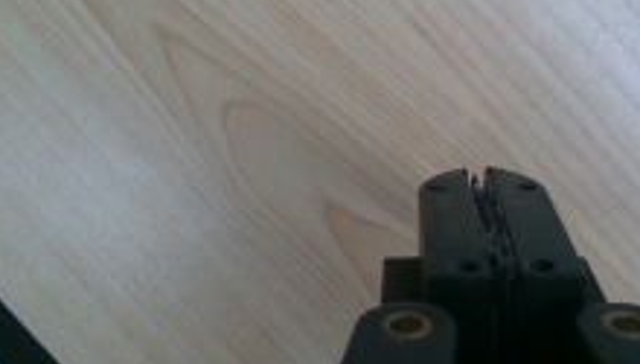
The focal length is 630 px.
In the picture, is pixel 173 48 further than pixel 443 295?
Yes

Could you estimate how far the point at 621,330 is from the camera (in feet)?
0.222

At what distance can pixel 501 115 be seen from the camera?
17.6 cm

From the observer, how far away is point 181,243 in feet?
0.670

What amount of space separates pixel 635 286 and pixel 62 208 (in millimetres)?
177

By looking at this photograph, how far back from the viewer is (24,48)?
211mm

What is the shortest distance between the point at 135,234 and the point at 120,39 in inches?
2.35

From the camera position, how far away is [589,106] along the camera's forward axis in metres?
0.170

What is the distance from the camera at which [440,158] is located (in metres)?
0.182

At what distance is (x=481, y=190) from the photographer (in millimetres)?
117

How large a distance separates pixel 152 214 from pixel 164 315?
0.106ft

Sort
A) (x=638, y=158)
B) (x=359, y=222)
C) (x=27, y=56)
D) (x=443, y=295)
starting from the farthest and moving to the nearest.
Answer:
(x=27, y=56), (x=359, y=222), (x=638, y=158), (x=443, y=295)

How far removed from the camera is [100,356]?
0.215 m

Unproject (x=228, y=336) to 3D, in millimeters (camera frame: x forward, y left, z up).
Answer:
(203, 27, -48)

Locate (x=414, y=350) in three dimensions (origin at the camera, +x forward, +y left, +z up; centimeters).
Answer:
(6.7, -1.0, -1.8)

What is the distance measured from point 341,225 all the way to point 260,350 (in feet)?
0.156

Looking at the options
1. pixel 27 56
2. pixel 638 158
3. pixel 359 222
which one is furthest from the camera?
pixel 27 56

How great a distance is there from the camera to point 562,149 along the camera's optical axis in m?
0.173

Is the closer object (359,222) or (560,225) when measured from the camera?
(560,225)

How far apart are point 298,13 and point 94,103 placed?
69mm

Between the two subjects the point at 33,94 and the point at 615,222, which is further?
the point at 33,94

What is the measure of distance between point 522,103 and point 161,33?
0.109 meters

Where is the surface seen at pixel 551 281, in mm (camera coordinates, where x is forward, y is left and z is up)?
(76, -29, -13)
